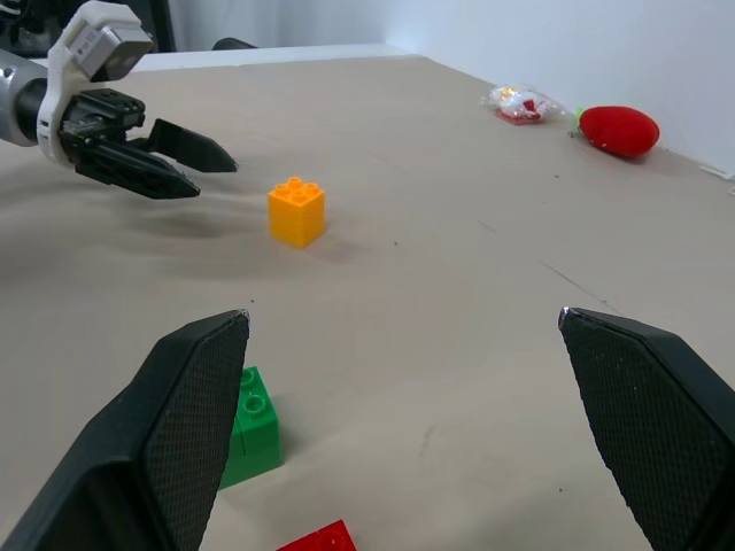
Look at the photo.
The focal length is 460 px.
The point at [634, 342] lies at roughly 7.5 centimetres from the camera.
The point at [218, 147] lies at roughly 36.2 centimetres from the camera.
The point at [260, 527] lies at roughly 17.9 centimetres from the camera.
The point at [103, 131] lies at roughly 30.5 centimetres from the camera.
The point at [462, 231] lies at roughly 37.8 centimetres from the camera.
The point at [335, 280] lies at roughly 31.0 centimetres from the camera.
